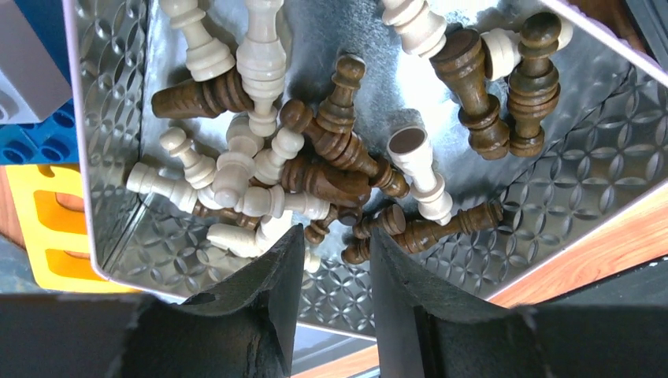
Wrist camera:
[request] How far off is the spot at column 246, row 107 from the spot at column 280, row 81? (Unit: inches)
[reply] 0.6 in
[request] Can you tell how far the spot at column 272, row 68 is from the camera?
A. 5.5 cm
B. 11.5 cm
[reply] B. 11.5 cm
